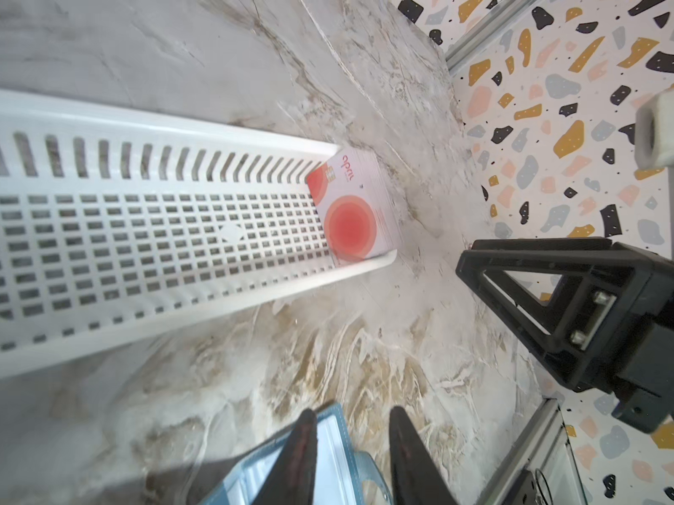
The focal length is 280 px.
Comparing how far the spot at pixel column 475, row 274 and the spot at pixel column 561, row 134 are from the camera, the nearer is the spot at pixel column 475, row 274.
The straight-line distance between the spot at pixel column 296, row 62 and the spot at pixel column 472, row 288 is 280 mm.
Measured from the camera, the closer of the spot at pixel column 263, row 144 and the spot at pixel column 296, row 62 is the spot at pixel column 263, row 144.
Comparing the spot at pixel column 182, row 249 and the spot at pixel column 321, row 392, the smaller distance from the camera belongs to the spot at pixel column 182, row 249.
The range from the camera to the spot at pixel column 472, row 288 is 168 mm.
The Euclidean distance from the spot at pixel column 182, row 249 to the spot at pixel column 475, row 274 measures 185 mm.
